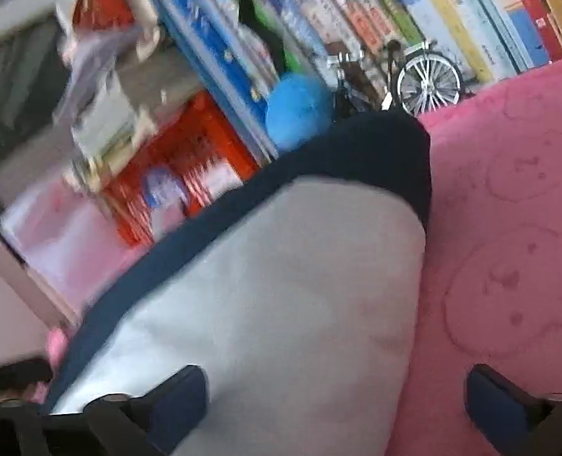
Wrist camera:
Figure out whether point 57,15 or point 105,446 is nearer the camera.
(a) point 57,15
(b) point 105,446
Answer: b
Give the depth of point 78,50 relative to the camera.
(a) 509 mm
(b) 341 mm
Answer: a
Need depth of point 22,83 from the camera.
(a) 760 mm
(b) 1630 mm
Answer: a
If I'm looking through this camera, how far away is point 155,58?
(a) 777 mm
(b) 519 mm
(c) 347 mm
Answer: b
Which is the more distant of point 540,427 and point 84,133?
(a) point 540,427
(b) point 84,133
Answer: b
